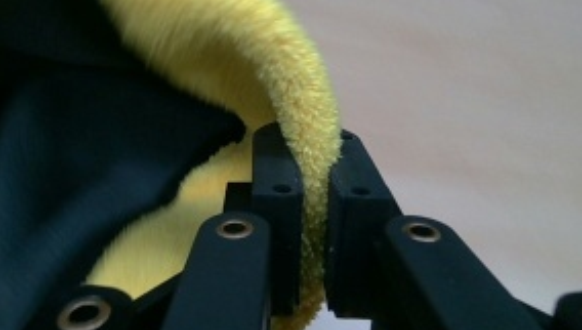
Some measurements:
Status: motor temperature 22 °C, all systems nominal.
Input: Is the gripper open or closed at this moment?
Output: The gripper is closed on the material between its jaws.
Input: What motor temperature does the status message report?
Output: 22 °C.
Input: How much more depth does point (361, 44) have than point (306, 152), in inches? A rough figure will do.
Output: about 9 inches
Input: How far off is the yellow cloth at (222, 33) from whoever took this picture, in inches? A rough figure will do.
Output: about 4 inches
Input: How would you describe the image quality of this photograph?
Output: Slightly soft and grainy.
Input: Could you estimate how far point (445, 249) is from the camera, in inches? A rough figure will do.
Output: about 3 inches
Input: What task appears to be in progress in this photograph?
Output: The robot appears to be grasping or handling a piece of soft fabric.
